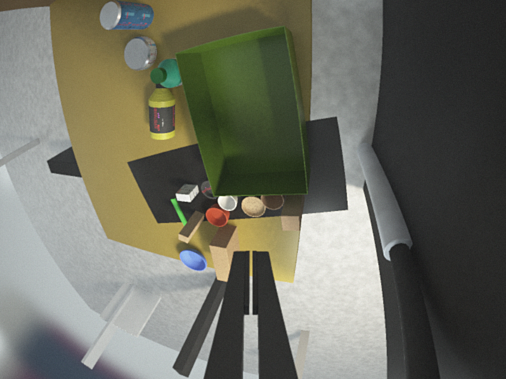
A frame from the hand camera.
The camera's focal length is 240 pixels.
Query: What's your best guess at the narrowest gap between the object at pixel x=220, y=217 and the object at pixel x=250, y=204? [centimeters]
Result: 4.8
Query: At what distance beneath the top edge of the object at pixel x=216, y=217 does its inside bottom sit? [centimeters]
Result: 2.4
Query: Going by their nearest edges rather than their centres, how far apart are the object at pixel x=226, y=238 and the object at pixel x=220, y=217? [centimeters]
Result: 1.4
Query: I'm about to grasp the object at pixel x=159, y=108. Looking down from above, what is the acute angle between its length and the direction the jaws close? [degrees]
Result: 83
